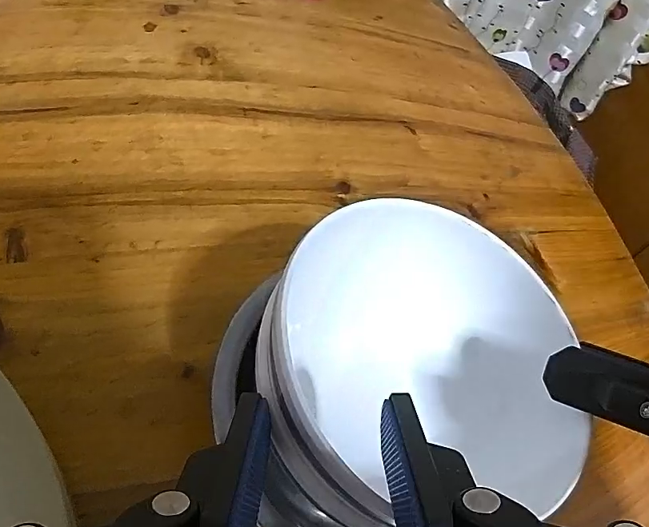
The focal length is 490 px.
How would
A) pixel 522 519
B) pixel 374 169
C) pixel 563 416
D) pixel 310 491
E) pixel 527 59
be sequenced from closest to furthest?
pixel 522 519, pixel 310 491, pixel 563 416, pixel 374 169, pixel 527 59

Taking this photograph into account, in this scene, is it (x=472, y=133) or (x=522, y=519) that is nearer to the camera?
(x=522, y=519)

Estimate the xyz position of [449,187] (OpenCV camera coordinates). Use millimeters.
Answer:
(81, -50, 312)

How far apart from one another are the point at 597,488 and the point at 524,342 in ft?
0.42

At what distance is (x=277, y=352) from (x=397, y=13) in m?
0.45

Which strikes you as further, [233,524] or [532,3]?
[532,3]

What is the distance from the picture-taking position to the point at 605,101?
0.93 meters

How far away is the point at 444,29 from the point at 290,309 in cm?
46.6

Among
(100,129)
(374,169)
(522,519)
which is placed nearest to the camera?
(522,519)

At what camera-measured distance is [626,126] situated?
89.9cm

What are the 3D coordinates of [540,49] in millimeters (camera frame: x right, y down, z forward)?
(447, -449, 884)

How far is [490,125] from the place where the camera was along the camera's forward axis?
1.270 feet

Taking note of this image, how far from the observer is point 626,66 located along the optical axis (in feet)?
2.66

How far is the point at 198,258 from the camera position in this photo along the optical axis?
21.7cm

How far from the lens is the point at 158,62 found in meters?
0.29

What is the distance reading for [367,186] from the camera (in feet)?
0.93

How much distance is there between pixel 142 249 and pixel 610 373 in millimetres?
191

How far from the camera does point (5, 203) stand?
0.20 metres

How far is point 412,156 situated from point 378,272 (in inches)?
6.92

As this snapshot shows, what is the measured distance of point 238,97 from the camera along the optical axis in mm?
290

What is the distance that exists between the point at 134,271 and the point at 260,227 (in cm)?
6.7

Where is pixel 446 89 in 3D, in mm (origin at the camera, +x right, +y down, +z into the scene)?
(104, -149, 394)

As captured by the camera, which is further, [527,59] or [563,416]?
[527,59]
